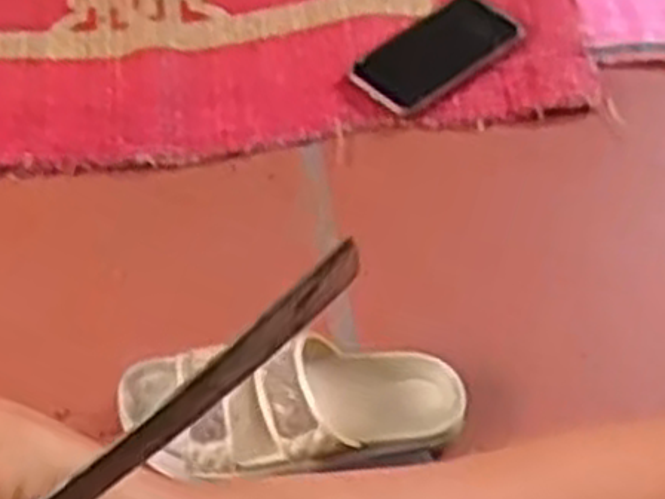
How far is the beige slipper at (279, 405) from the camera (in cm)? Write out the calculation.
Edges: (118, 422), (467, 392)
Real size across the view: about 23.4 cm
Size in pixels = sqrt((467 - 118)^2 + (422 - 392)^2) = 350 px
Focal length: about 1120 px
Distance from the camera = focal length * real size / size in pixels = 1120 * 23.4 / 350 = 74.9 cm
